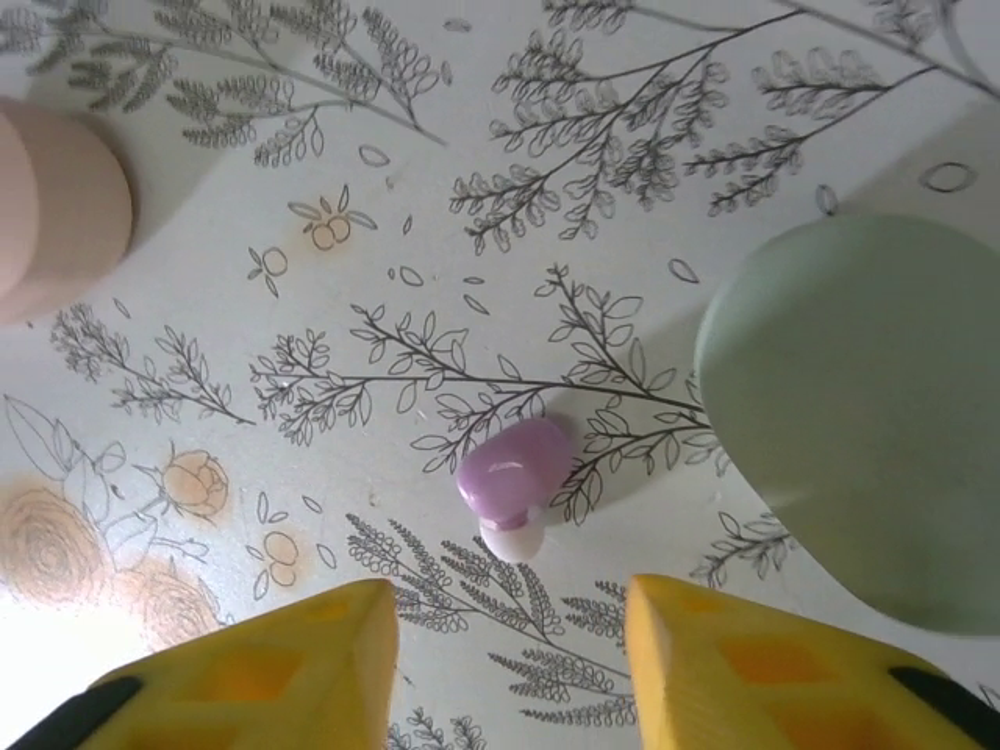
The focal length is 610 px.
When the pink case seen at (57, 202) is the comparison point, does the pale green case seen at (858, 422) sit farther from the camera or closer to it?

Closer

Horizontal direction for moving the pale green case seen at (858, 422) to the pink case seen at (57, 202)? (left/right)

Left

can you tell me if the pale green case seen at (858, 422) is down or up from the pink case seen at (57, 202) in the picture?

Down

